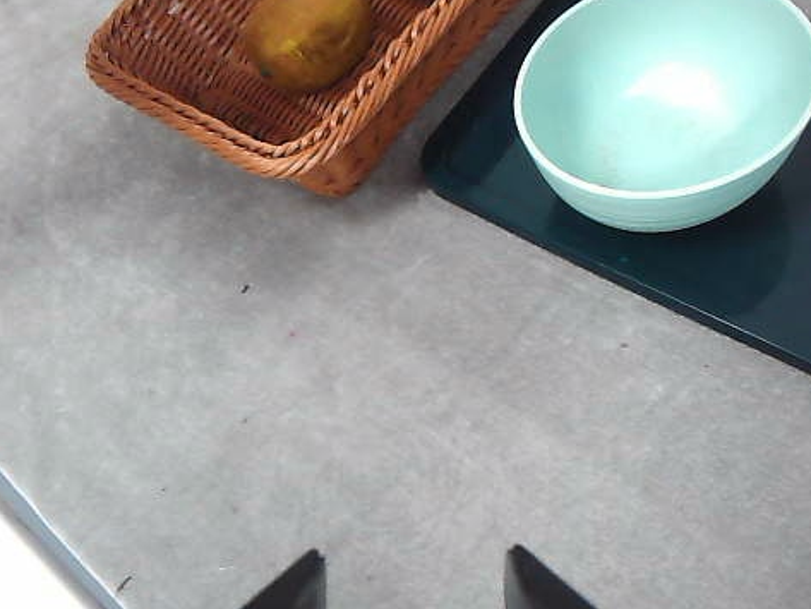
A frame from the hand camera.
The estimated depth of the basket at (348, 127) from the camera is 0.352 m.
You point straight at the basket at (348, 127) after moving 0.029 m left and 0.055 m up.
Aligning the TCP with the yellowish fruit at (307, 28) requires a shift to the left.
The axial distance from the jaws to the yellowish fruit at (307, 28) is 0.341 m.
Relative to where the jaws point in the wrist view, the yellowish fruit at (307, 28) is 0.101 m up.
